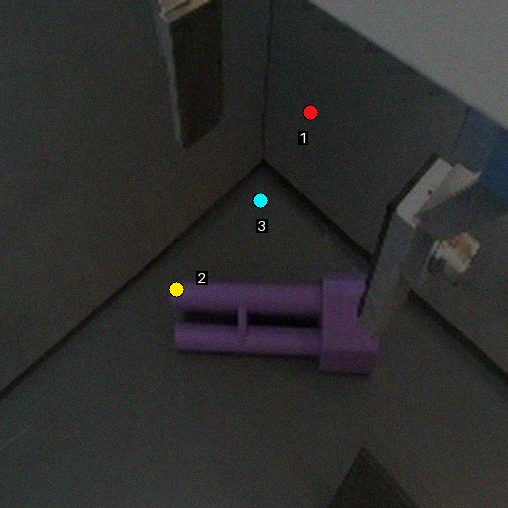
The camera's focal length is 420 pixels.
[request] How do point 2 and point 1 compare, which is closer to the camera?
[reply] Point 2.
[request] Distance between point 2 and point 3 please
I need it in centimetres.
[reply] 12.9cm.
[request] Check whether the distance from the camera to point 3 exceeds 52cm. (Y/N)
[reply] N.
